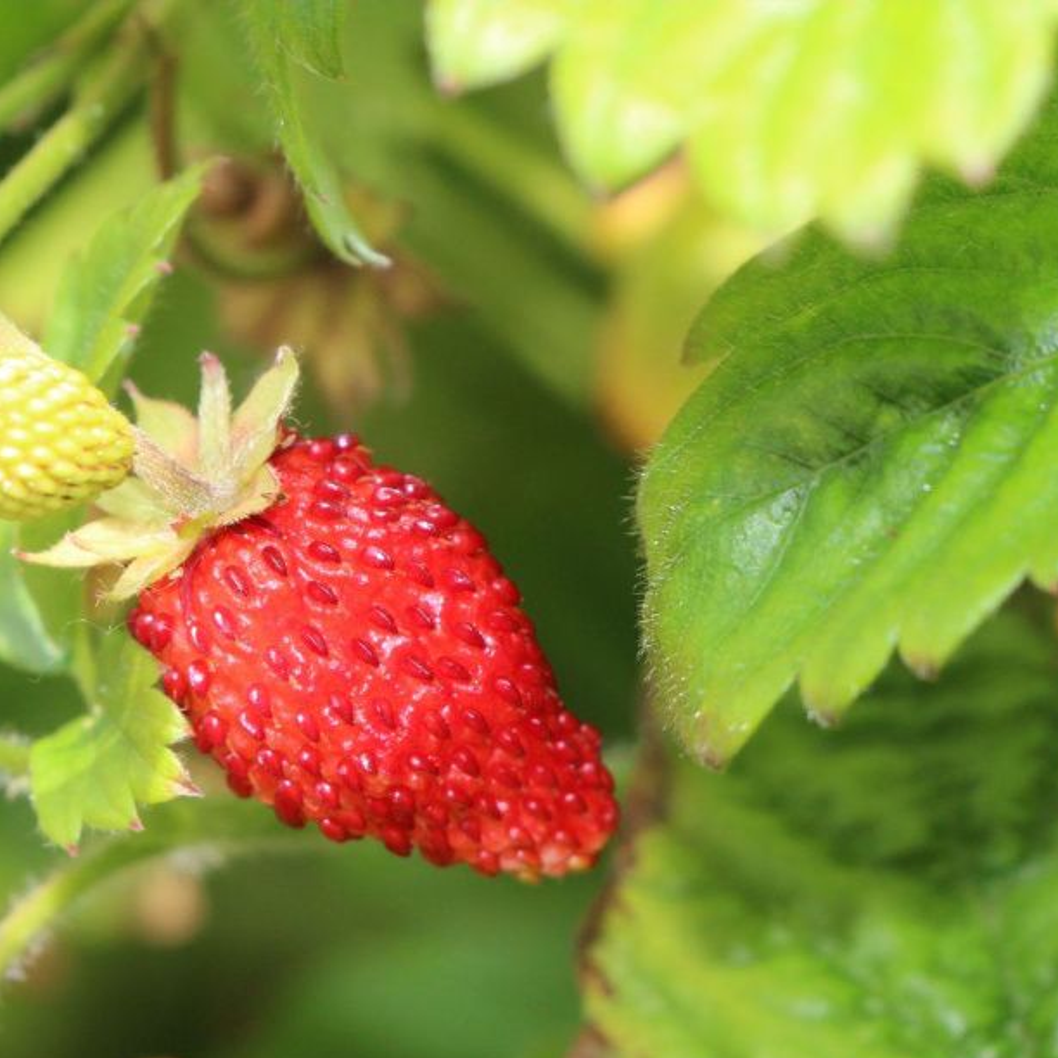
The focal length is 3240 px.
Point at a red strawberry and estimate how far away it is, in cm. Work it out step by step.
Pixel: (358, 652)
Opposite edges: (140, 455), (592, 860)
Apparent size = sqrt((592 - 140)^2 + (860 - 455)^2) = 607 px
Actual size: about 2.0 cm
Depth = focal length * actual size / apparent size = 3240 * 2.0 / 607 = 10.7 cm
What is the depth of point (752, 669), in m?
0.100
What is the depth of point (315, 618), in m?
0.106
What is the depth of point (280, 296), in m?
0.141
